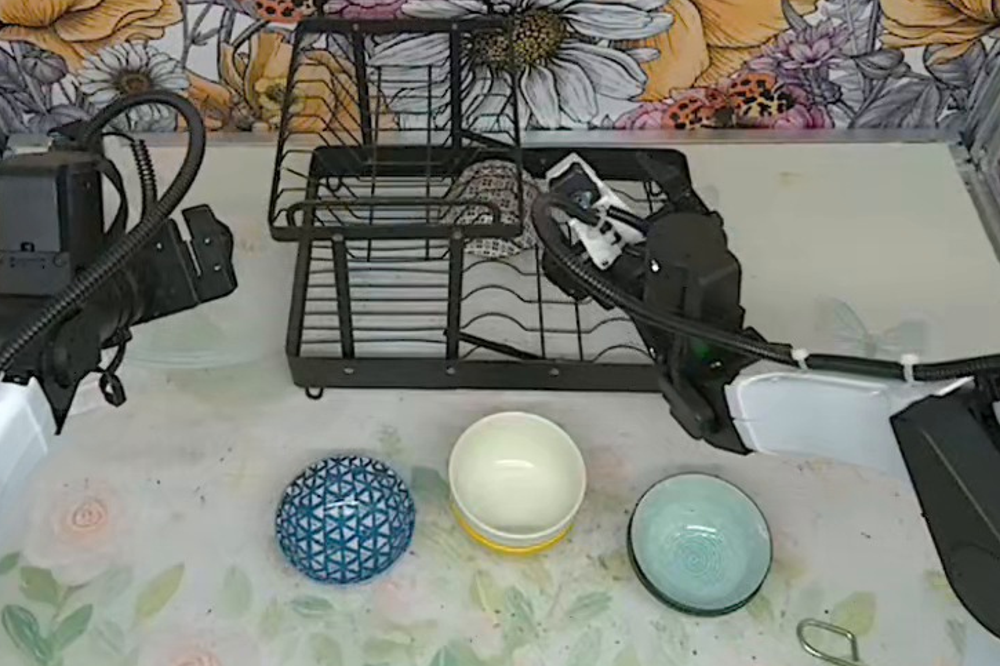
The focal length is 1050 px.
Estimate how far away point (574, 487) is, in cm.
87.5
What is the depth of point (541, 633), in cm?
87.1
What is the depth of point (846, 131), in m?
1.294
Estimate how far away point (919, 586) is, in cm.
89.9
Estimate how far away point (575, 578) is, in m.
0.904
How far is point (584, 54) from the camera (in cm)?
119.3
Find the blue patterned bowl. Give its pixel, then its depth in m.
(345, 520), 0.922 m
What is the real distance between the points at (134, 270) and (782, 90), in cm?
83.8
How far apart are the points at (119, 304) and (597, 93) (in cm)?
72.0
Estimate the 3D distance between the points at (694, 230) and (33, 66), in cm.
81.1
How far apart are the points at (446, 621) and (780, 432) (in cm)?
35.1
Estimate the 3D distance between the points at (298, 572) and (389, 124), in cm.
58.9
